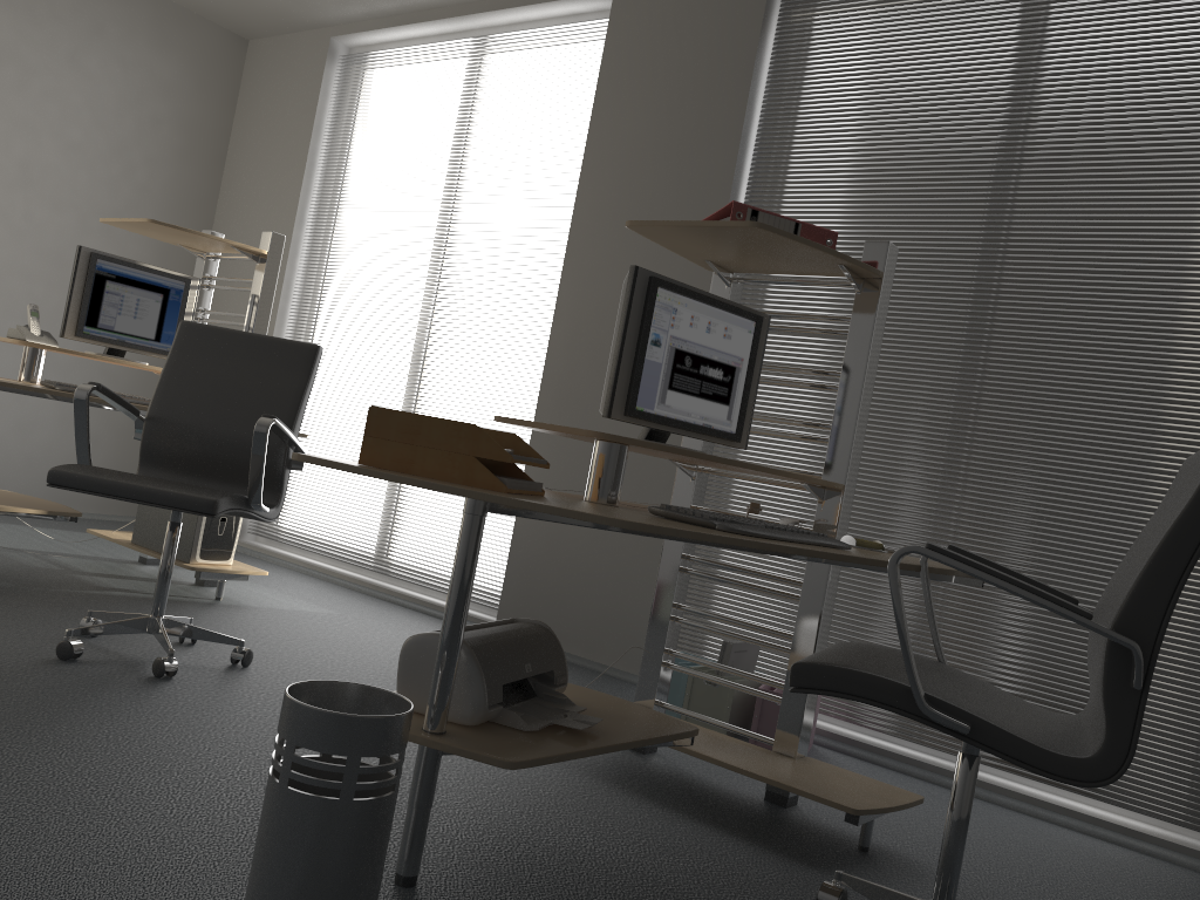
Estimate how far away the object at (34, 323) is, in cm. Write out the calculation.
Opposite edges: (6, 335), (52, 335)
Real span ≈ 17.9 cm
Span in the image = 52 − 6 = 46 px
Focal length ≈ 1040 px
Depth = focal length × real span ÷ span in the image = 1040 × 17.9 ÷ 46 = 404.7 cm
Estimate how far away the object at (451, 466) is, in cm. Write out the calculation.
Opposite edges: (360, 451), (541, 484)
Real span ≈ 36.5 cm
Span in the image = √((541 − 360)² + (484 − 451)²) = 184 px
Depth = focal length × real span ÷ span in the image = 1040 × 36.5 ÷ 184 = 206.3 cm
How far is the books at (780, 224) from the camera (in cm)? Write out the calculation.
Opposite edges: (714, 212), (837, 239)
Real span ≈ 34.3 cm
Span in the image = √((837 − 714)² + (239 − 212)²) = 126 px
Depth = focal length × real span ÷ span in the image = 1040 × 34.3 ÷ 126 = 283.1 cm
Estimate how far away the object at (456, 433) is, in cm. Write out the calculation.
Opposite edges: (364, 430), (547, 460)
Real span ≈ 36.9 cm
Span in the image = √((547 − 364)² + (460 − 430)²) = 185 px
Depth = focal length × real span ÷ span in the image = 1040 × 36.9 ÷ 185 = 207.4 cm
